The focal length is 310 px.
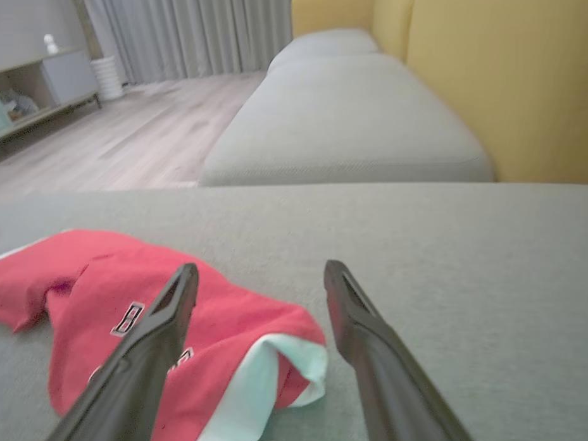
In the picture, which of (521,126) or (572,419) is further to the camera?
(521,126)

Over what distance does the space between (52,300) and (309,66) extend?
1238 millimetres

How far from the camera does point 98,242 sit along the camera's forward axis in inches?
10.49

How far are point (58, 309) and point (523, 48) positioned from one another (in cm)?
74.0

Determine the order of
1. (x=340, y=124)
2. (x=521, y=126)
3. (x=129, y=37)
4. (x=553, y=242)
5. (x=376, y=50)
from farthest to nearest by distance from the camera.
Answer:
(x=129, y=37)
(x=376, y=50)
(x=340, y=124)
(x=521, y=126)
(x=553, y=242)

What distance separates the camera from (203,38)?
3395mm

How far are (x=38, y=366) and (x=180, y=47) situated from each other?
394.9 cm

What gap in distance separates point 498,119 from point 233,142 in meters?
0.51

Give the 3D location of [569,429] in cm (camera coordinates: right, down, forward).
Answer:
(15.5, 11.7, 17.5)

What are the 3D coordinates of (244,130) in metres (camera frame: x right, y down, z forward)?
(-0.114, -0.204, 0.722)

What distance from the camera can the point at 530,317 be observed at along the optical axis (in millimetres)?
237

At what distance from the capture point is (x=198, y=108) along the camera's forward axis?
2.41 metres

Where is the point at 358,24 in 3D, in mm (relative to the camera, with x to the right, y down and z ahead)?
(473, -1462, 2505)

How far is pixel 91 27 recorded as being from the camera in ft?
9.12

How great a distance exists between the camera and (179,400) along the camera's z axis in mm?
161

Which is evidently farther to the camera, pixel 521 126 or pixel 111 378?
pixel 521 126

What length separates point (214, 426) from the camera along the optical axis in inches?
6.22

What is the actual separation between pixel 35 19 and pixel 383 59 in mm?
2926

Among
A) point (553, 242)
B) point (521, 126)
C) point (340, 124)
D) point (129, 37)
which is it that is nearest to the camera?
point (553, 242)

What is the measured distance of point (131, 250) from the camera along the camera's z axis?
25.0 cm

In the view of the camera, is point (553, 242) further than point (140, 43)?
No

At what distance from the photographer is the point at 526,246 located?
302mm

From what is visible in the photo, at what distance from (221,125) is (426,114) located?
1.50 m
